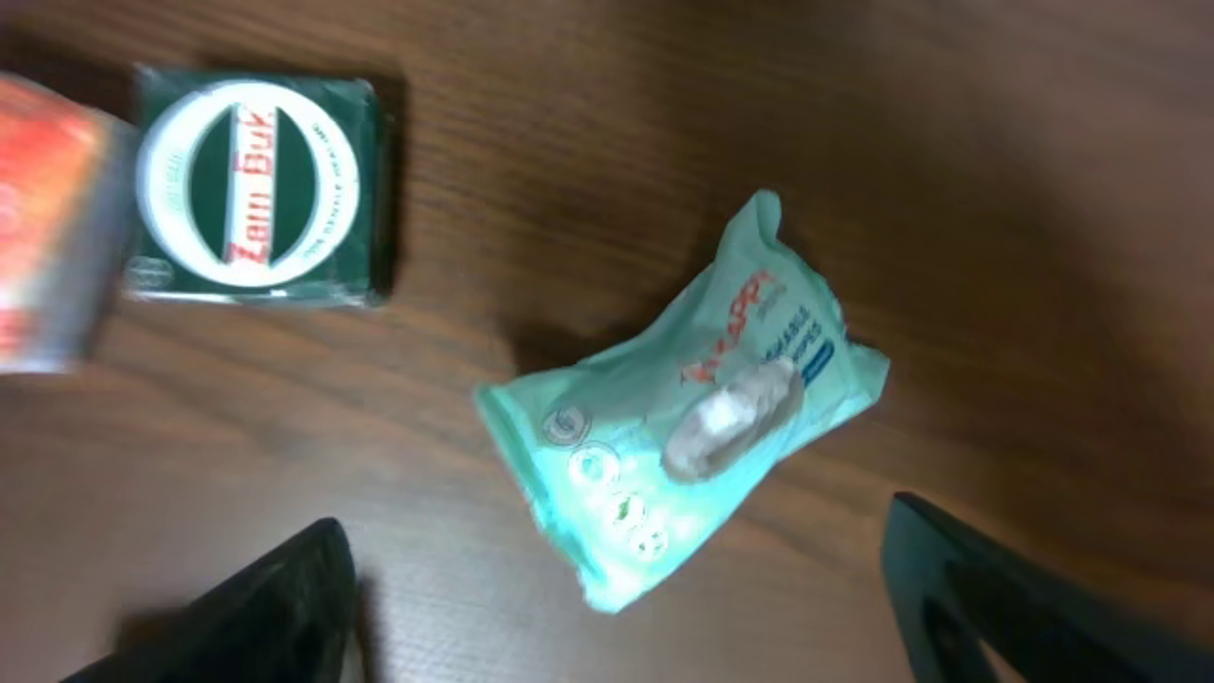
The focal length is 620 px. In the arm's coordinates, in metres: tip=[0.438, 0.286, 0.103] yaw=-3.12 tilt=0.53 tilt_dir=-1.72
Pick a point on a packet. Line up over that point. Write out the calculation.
Packet: at (642, 435)
Spot straight below the gripper: (575, 492)
Error right in the picture ≈ 0.018 m
Error up in the picture ≈ 0.016 m
Picture right, in the arm's axes = (cos(yaw), sin(yaw)) = (cos(-3.12), sin(-3.12)) = (-1.000, -0.022)
Picture up, in the arm's axes = (-sin(yaw), cos(yaw)) = (0.022, -1.000)
Move = error right × picture right + error up × picture up = 0.018 × (-1.000, -0.022) + 0.016 × (0.022, -1.000) = (-0.018, -0.016) m
Target = tip + move = (0.438, 0.286) + (-0.018, -0.016) = (0.420, 0.270) m
Length of the move = √((-0.018)² + (-0.016)²) = 0.024 m
Lined up already (within 0.02 m)? 0.024 ≥ 0.02, so no
